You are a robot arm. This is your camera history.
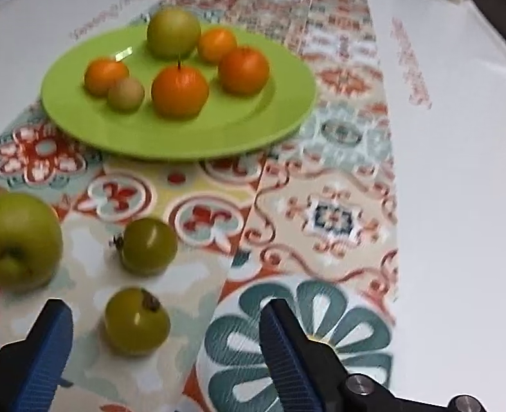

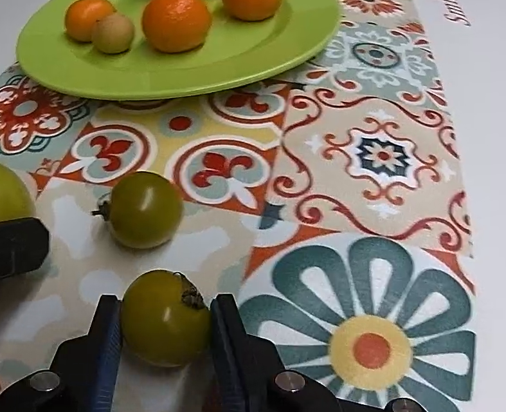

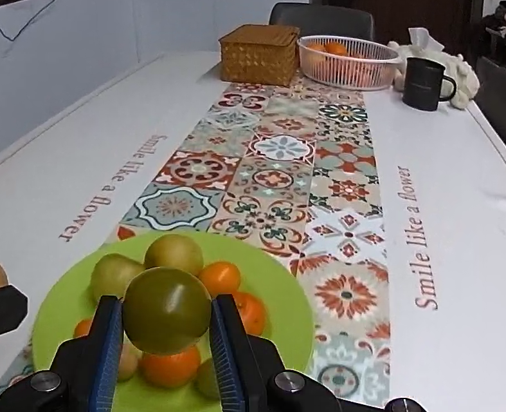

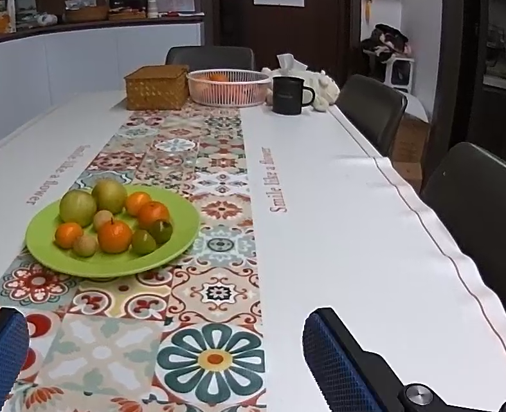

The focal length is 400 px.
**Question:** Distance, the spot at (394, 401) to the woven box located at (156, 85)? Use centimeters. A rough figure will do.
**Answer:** Around 106 cm.

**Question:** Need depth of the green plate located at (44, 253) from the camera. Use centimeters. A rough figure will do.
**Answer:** Around 40 cm.

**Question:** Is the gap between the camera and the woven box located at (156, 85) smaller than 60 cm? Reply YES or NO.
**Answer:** NO.

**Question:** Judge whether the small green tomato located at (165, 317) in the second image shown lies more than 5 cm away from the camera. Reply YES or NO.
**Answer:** YES.

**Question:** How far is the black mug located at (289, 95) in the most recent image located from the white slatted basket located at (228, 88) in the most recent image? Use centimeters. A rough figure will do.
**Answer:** Around 17 cm.

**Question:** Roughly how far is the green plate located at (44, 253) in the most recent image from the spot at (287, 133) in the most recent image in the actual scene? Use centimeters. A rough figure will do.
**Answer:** Around 63 cm.

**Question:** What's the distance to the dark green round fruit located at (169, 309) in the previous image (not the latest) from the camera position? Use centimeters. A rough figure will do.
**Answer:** Around 11 cm.

